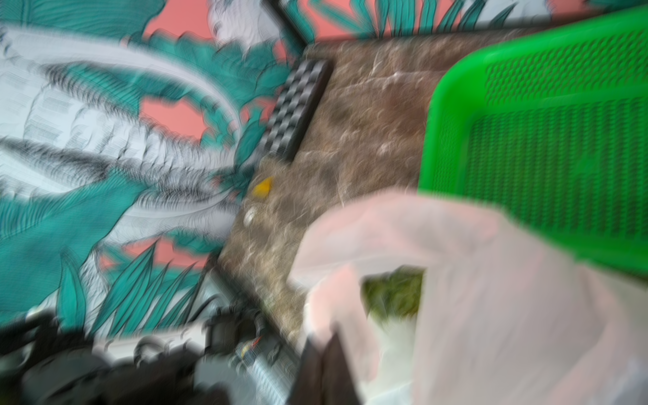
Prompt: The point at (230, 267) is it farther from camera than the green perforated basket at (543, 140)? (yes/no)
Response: yes

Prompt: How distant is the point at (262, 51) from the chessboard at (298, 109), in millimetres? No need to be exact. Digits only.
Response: 209

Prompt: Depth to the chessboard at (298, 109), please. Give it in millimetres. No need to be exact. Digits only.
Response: 638

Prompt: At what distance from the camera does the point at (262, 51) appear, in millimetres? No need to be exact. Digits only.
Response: 672

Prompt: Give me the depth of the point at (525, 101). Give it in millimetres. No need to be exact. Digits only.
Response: 359

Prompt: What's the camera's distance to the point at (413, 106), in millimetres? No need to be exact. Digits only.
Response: 477

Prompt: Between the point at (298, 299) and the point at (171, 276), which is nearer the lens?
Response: point at (298, 299)

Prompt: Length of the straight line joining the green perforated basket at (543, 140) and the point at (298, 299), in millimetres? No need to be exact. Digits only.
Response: 527

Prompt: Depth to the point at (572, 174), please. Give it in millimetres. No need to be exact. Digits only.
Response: 318

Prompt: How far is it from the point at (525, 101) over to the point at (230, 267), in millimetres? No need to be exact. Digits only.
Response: 776

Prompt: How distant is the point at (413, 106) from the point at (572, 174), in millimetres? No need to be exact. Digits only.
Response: 272

